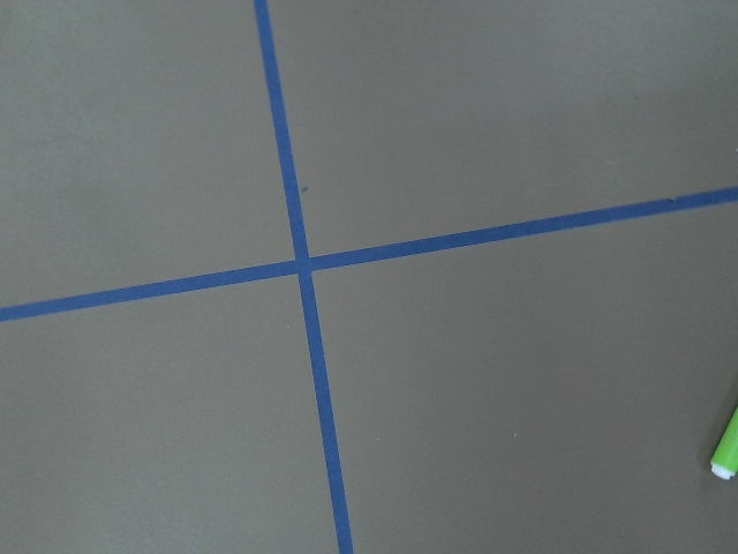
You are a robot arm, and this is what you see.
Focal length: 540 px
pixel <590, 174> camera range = 0.388 m
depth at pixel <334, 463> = 0.384 m
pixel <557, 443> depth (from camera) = 0.380 m
